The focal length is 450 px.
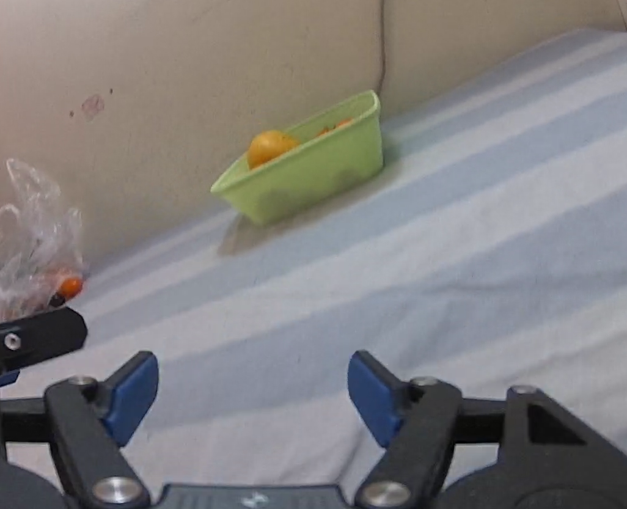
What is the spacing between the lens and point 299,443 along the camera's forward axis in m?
0.186

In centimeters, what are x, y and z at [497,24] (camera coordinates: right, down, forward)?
(24.9, -29.5, 50.5)

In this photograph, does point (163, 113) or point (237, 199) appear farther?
point (163, 113)

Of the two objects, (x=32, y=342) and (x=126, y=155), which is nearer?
(x=32, y=342)

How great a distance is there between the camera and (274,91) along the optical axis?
1.861 feet

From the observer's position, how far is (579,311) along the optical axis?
16.5cm

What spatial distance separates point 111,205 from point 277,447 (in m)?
0.577

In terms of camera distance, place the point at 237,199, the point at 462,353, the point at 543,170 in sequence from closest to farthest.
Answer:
the point at 462,353 < the point at 543,170 < the point at 237,199

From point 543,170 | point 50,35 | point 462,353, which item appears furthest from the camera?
point 50,35

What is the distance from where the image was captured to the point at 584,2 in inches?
18.59

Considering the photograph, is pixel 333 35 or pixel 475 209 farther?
pixel 333 35

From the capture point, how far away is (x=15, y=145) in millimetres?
605

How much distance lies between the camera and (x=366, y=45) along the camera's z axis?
20.97 inches

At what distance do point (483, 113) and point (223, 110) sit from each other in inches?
13.56

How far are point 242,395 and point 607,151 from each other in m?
0.262

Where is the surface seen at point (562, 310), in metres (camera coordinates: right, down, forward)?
(0.107, 0.023, 0.171)

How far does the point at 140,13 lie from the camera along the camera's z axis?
51.3 centimetres

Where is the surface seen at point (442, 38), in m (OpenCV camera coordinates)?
(0.173, -0.274, 0.522)

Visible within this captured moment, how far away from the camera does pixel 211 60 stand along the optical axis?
21.55 inches

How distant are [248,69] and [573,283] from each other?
0.495 m

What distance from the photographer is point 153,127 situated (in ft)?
1.951

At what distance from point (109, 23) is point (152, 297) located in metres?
0.391

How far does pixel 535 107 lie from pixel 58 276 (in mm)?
654
